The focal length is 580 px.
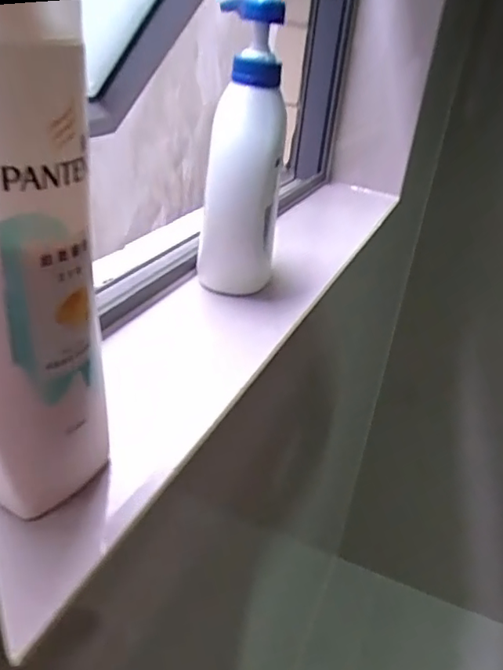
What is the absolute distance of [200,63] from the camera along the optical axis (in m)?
1.757

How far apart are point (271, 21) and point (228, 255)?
0.553ft

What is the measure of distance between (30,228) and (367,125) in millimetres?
721

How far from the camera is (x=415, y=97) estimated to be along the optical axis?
861mm

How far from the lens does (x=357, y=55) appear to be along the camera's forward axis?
2.498 feet

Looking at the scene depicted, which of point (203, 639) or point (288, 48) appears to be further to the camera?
point (203, 639)

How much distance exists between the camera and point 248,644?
1.347 m

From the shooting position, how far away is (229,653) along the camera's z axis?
127.4 centimetres

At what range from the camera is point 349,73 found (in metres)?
0.765

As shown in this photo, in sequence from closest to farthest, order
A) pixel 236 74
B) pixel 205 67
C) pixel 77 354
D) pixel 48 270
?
pixel 48 270 < pixel 77 354 < pixel 236 74 < pixel 205 67

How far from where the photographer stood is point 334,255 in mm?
779

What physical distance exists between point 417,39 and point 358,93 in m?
0.124

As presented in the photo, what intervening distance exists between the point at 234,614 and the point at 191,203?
1384 millimetres

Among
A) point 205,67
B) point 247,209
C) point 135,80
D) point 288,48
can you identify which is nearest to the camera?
point 247,209

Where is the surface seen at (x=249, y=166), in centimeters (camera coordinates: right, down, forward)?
(-0.1, -12.9, 44.2)

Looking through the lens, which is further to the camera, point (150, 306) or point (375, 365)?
point (375, 365)

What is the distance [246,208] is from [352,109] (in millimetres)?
421

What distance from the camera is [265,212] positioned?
43.5 cm

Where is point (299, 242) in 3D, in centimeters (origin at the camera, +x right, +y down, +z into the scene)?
(6.0, -11.5, 71.8)

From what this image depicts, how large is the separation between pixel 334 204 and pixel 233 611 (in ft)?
3.154

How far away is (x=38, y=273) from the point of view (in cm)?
20.5

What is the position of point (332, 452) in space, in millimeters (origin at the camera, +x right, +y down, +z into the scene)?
(206, 297, 1453)

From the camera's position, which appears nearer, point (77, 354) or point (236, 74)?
point (77, 354)
